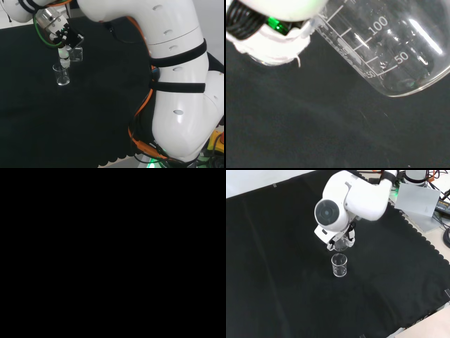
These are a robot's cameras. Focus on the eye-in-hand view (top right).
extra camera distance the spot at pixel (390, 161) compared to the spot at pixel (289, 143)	4 centimeters
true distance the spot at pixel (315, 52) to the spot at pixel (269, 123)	11 centimeters
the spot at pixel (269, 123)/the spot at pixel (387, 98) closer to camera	The spot at pixel (269, 123)
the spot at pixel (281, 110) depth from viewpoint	25 centimeters
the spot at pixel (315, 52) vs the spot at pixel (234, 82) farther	The spot at pixel (315, 52)
